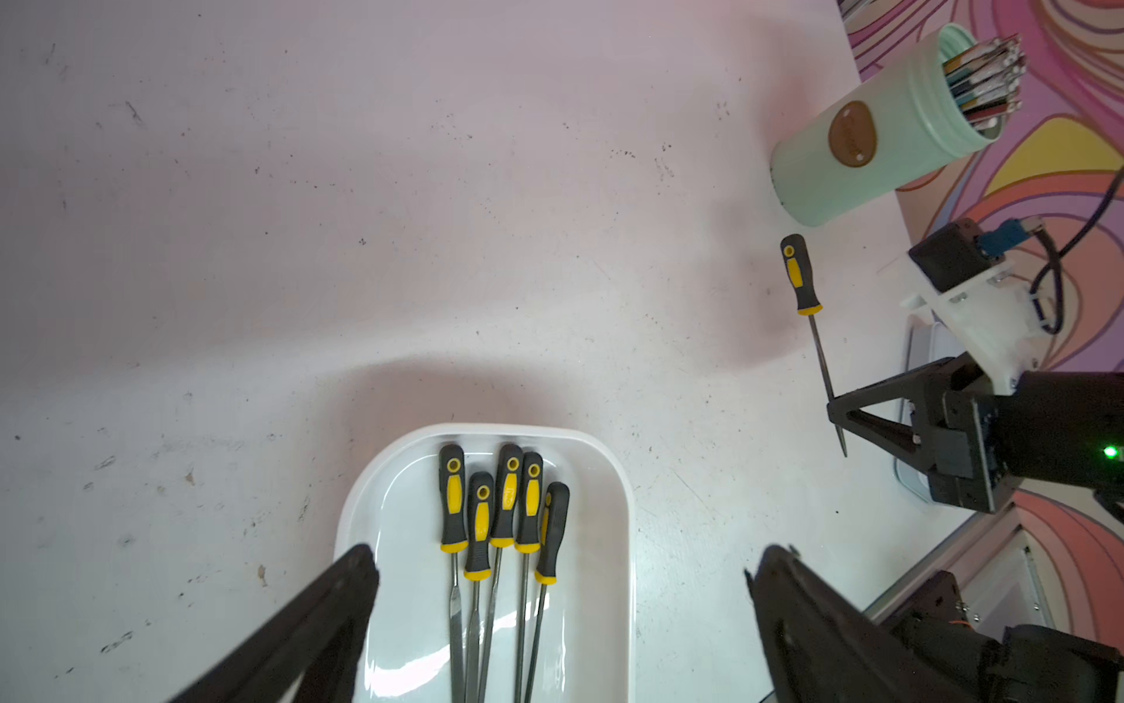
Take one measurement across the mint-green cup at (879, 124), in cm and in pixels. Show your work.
Actual size ≈ 9.7 cm
Opposite edges: (861, 85), (907, 182)
Size in the image = √((907 − 861)² + (182 − 85)²) = 107 px
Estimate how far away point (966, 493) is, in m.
0.23
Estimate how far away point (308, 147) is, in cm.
26.5
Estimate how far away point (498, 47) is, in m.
0.34
